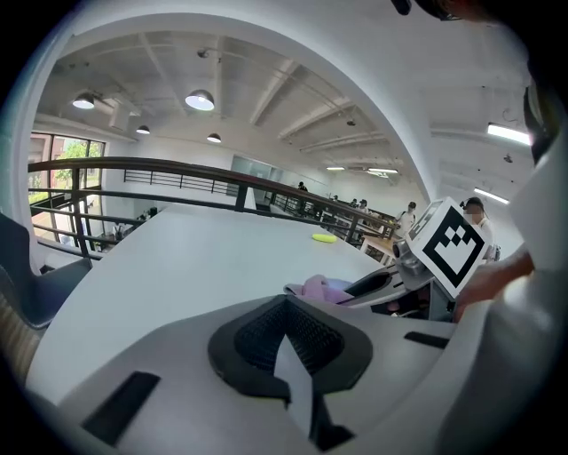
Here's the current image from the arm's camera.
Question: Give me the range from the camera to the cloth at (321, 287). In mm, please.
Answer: The camera sees the cloth at (321, 287) at a depth of 158 millimeters.

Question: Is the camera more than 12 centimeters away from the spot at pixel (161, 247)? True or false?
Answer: true

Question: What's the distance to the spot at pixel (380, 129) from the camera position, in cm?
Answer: From where the picture was taken, the spot at pixel (380, 129) is about 131.1 centimeters away.

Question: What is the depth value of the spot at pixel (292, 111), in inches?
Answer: The spot at pixel (292, 111) sits 143.4 inches from the camera.

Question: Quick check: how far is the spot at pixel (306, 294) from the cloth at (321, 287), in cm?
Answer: In the real scene, the spot at pixel (306, 294) and the cloth at (321, 287) are separated by 2.2 centimeters, point to point.

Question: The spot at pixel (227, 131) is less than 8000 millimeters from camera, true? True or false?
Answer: true

